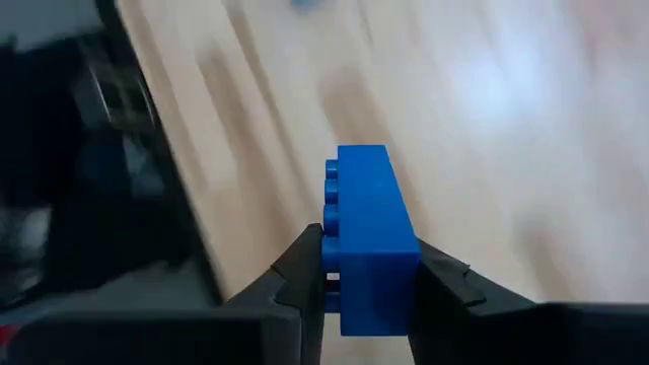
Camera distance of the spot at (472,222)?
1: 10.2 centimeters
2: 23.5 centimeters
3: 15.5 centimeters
2
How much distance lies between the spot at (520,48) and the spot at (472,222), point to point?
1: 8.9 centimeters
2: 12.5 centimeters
2
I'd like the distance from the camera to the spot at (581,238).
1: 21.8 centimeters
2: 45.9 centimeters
1
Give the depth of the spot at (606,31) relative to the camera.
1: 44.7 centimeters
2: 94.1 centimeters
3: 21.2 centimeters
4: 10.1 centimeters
3
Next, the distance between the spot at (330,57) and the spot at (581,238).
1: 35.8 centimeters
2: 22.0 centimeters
2
